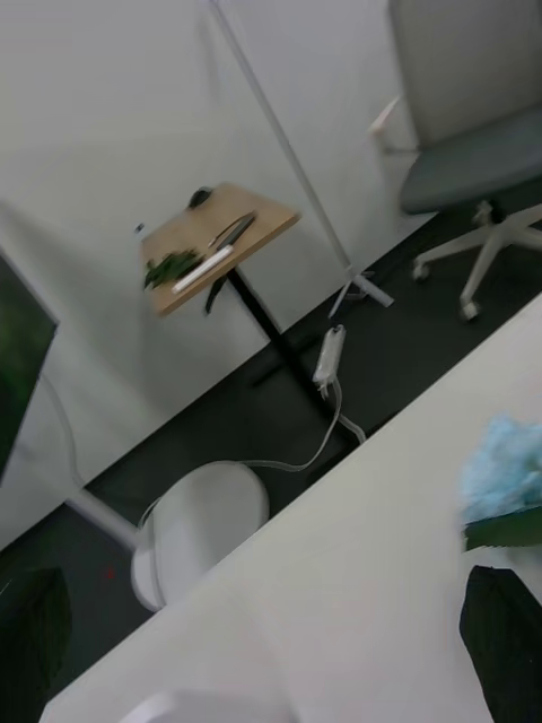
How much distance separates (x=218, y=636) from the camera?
444 mm

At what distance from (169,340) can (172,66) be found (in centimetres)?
99.0

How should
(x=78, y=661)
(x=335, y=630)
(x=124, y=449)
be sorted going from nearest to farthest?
1. (x=335, y=630)
2. (x=78, y=661)
3. (x=124, y=449)

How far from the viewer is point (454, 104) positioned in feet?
5.131

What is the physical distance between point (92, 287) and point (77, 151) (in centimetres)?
46.2

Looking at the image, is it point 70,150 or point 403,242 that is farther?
point 403,242

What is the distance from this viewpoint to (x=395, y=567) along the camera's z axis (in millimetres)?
403

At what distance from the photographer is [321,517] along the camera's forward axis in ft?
1.578

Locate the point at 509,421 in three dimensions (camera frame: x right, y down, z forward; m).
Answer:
(0.195, 0.049, 0.357)

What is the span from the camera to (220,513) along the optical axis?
4.969 feet

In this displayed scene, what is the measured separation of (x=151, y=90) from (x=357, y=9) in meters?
0.857

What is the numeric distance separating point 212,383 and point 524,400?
1680mm

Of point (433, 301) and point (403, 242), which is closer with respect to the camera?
point (433, 301)

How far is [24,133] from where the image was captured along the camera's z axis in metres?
1.366

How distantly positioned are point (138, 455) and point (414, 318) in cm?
134.9

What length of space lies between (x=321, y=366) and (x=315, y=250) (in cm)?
58.2

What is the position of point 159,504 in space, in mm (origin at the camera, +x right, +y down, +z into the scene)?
(-418, 547, 1696)

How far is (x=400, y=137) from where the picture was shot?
1.752m

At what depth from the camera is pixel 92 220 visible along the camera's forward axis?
5.096 ft

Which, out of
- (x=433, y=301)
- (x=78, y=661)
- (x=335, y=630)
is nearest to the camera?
(x=335, y=630)

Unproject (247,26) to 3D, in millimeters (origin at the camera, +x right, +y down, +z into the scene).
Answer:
(-72, -1161, 1513)

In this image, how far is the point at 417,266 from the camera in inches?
74.86
